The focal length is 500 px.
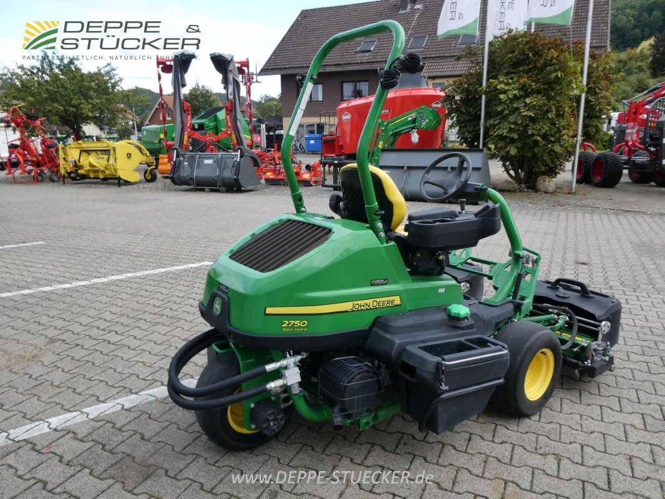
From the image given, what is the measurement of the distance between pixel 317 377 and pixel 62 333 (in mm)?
2708

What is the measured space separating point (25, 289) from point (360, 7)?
98.6 feet

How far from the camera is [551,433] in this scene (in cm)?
277

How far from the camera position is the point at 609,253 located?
21.6 feet

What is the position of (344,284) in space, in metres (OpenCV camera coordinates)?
(0.06, 0.17, 2.43)

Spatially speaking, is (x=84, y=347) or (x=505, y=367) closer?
(x=505, y=367)

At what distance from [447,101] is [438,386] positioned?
11009 millimetres

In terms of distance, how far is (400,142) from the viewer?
13016mm

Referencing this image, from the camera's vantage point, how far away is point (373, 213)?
2.54 m

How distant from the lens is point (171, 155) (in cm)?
1468

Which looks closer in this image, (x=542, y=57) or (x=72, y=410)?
(x=72, y=410)

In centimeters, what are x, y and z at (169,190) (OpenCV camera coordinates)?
(-459, -166, 1411)

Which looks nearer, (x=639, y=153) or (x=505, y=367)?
(x=505, y=367)

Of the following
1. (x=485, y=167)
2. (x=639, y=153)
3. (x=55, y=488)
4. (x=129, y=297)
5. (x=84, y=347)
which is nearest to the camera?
(x=55, y=488)

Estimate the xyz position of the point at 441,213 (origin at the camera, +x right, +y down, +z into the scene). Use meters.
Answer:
(0.59, -0.20, 2.71)

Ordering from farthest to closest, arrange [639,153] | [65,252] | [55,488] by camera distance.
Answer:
[639,153], [65,252], [55,488]

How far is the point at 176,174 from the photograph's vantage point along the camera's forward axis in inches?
533

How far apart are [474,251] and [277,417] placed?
4698 mm

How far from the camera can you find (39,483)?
2.40 metres

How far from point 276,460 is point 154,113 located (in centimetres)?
5372

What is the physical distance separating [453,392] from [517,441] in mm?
726

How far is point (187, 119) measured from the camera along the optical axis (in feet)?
45.9

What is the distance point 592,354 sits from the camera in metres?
3.18
